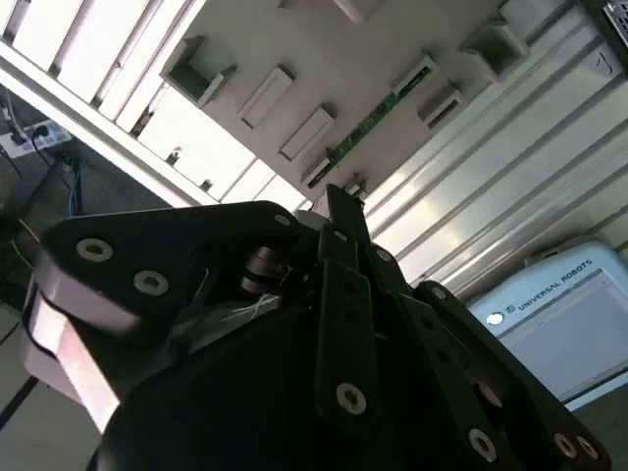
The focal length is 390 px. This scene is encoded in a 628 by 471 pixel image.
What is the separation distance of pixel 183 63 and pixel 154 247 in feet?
0.887

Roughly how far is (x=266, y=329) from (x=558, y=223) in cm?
40.1

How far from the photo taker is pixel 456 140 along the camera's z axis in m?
0.350

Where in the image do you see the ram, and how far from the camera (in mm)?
(378, 118), 321 mm

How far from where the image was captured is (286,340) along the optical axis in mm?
81

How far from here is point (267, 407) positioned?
0.216 ft

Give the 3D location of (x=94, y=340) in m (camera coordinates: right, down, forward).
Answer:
(-0.040, 0.020, 0.070)

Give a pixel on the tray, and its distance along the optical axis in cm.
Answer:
(293, 38), 30.6 cm

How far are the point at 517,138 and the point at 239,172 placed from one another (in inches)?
10.13

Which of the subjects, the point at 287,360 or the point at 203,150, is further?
the point at 203,150

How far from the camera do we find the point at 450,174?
1.201 feet

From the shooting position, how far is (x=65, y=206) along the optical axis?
129.3cm

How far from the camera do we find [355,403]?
66 mm

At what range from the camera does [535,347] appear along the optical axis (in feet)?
1.430

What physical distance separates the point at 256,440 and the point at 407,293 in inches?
2.69

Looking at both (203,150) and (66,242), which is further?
(203,150)

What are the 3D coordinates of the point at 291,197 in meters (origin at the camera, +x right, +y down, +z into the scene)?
(-0.020, -0.034, 0.386)

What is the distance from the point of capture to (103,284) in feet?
0.228

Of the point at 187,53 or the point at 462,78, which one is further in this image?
the point at 462,78
